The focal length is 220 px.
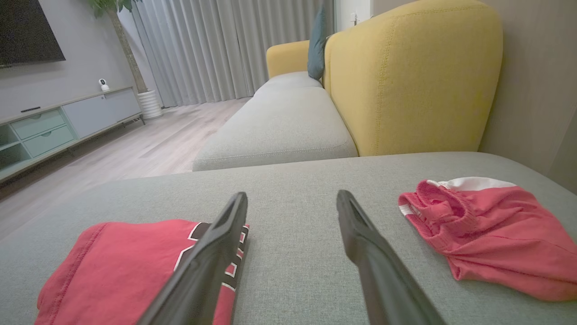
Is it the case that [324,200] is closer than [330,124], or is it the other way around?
[324,200]

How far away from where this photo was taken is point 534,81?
1.428ft

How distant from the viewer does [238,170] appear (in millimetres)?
530

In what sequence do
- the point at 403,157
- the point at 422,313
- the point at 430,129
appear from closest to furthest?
the point at 422,313, the point at 403,157, the point at 430,129

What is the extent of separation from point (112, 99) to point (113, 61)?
2.768 ft

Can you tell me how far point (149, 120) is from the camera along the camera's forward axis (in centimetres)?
309.5

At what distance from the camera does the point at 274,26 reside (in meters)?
3.227

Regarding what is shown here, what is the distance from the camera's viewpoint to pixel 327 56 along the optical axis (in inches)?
62.83

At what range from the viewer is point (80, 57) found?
2391 millimetres

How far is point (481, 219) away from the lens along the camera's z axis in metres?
0.239

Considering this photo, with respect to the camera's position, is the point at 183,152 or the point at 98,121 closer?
the point at 183,152

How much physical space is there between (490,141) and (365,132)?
12.44 inches

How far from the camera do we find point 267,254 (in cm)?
28.6

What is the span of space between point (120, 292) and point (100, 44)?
12.170ft

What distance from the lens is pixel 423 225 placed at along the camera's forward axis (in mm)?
276

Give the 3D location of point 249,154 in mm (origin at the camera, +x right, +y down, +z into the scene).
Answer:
(-124, -83, 707)

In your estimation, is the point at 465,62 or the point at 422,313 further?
the point at 465,62

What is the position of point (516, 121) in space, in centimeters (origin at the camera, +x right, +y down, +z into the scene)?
(52.4, -13.7, 48.9)

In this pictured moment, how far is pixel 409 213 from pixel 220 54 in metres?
3.924

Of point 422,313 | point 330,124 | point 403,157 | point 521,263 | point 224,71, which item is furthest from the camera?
point 224,71

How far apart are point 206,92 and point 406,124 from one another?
3851 millimetres

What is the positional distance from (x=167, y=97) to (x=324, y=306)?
4.482 m

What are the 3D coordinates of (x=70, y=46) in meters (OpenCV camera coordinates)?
(-2.380, -1.462, 2.283)
